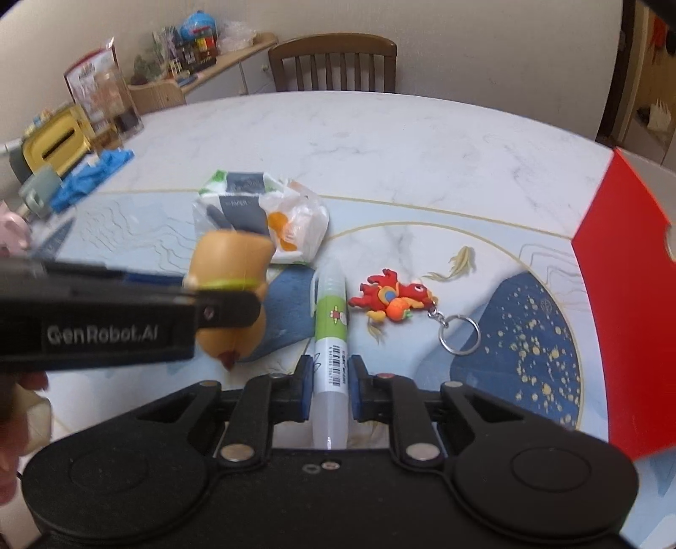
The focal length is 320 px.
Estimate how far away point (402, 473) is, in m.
0.051
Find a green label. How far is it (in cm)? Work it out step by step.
Pixel: (332, 309)
Endpoints: (315, 318), (346, 318)
Span in pixels = 346 - 315 = 31 px
Real span: about 1.7 cm
Depth = focal length * real span / span in pixels = 320 * 1.7 / 31 = 17.5 cm
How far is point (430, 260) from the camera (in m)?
0.234
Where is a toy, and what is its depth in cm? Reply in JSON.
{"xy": [228, 260], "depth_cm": 15.3}
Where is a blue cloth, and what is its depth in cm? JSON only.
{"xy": [80, 182], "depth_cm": 37.5}
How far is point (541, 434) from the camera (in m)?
0.054
